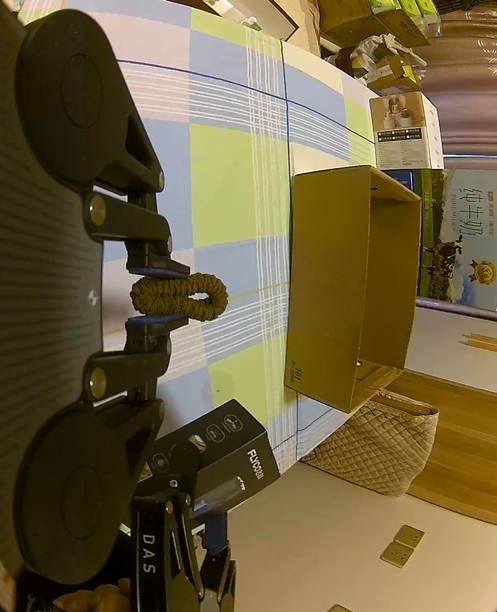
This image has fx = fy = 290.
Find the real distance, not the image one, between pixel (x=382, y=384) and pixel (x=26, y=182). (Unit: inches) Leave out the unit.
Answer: 20.7
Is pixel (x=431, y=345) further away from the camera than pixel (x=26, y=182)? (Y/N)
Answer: Y
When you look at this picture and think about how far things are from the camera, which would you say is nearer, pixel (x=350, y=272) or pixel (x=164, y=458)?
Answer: pixel (x=164, y=458)
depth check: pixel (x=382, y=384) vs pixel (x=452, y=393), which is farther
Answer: pixel (x=452, y=393)
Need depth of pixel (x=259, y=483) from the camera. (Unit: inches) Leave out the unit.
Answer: 8.2
